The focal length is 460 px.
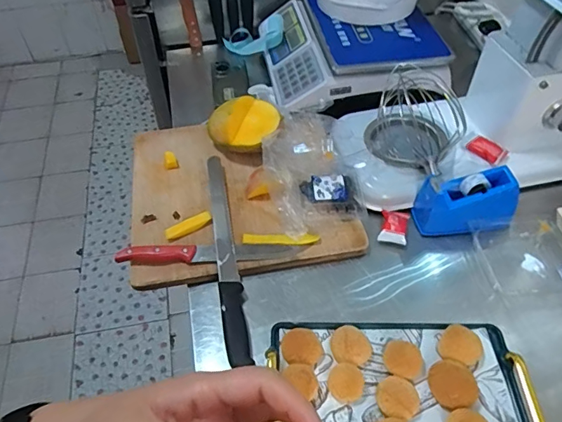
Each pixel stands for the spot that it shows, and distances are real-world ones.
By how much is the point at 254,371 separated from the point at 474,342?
42.7 cm

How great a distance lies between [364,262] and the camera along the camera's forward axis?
703mm

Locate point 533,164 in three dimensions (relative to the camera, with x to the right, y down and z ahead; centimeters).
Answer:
(41.0, -7.6, 76.0)

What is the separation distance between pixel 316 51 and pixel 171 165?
356 millimetres

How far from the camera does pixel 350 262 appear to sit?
69.9 cm

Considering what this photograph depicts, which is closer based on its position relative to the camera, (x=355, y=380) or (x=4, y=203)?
(x=355, y=380)

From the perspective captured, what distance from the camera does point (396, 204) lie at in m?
0.737

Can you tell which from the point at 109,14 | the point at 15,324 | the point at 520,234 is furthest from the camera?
the point at 109,14

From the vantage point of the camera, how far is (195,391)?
0.236m

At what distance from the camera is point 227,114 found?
75.6cm

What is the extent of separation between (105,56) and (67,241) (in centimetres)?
108.4

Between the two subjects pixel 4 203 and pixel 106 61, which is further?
pixel 106 61

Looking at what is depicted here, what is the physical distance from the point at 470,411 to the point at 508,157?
417mm

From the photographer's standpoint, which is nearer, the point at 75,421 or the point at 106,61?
the point at 75,421

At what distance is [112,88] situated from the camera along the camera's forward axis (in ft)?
6.850

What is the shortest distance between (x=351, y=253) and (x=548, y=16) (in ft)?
1.385

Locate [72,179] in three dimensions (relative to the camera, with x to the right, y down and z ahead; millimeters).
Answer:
(-831, -125, 1777)

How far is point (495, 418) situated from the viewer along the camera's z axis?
1.771 ft

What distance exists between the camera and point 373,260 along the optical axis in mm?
704

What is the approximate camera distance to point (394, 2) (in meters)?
0.872

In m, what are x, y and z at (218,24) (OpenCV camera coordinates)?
(-0.149, -0.445, 1.082)

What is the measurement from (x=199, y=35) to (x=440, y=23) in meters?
0.608

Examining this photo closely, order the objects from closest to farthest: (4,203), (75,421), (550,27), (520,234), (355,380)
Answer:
(75,421)
(355,380)
(550,27)
(520,234)
(4,203)
